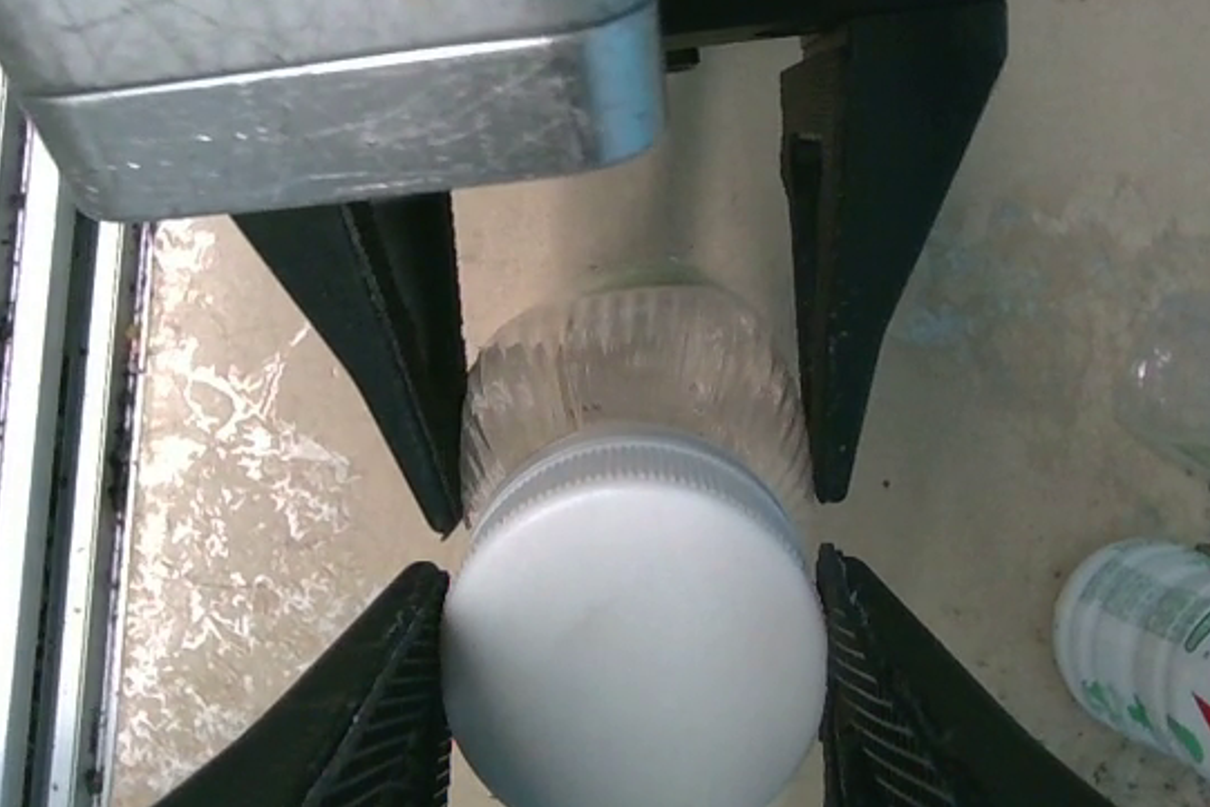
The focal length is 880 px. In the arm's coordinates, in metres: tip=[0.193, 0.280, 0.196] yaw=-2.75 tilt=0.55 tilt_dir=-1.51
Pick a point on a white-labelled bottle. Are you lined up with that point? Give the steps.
White-labelled bottle: at (1193, 658)
Going straight down, the gripper lands at: (635, 604)
Gap right in the picture ≈ 0.185 m
Gap up in the picture ≈ -0.063 m
Picture right, in the arm's axes = (cos(yaw), sin(yaw)) = (cos(-2.75), sin(-2.75)) = (-0.924, -0.382)
Picture up, in the arm's axes = (-sin(yaw), cos(yaw)) = (0.382, -0.924)
Move = gap right · picture right + gap up · picture up = 0.185 · (-0.924, -0.382) + (-0.063) · (0.382, -0.924) = (-0.195, -0.012) m
Goal = tip + move = (0.193, 0.280) + (-0.195, -0.012) = (-0.002, 0.268) m
Length of the move = √((-0.195)² + (-0.012)²) = 0.195 m
Lined up (within 0.02 m)? 0.195 ≥ 0.02, so no
